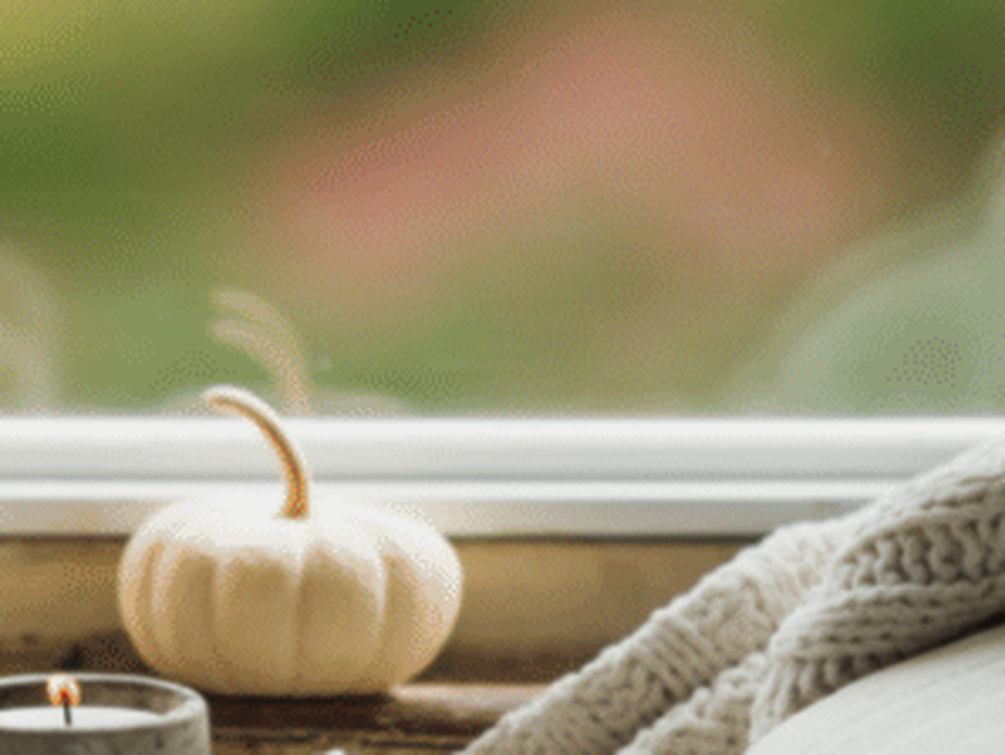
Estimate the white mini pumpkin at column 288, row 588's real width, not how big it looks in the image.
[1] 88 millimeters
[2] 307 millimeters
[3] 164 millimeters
1
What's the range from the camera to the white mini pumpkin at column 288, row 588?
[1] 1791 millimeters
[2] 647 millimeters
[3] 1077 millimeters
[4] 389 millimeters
3
